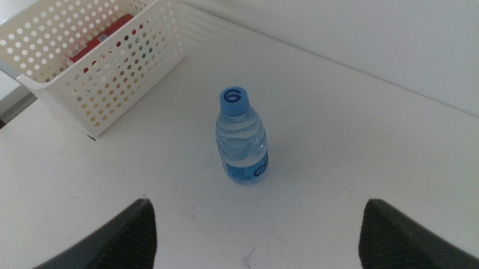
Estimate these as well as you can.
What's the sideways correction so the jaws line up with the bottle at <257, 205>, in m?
Right by 0.019 m.
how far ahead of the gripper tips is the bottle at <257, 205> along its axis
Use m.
0.300 m.
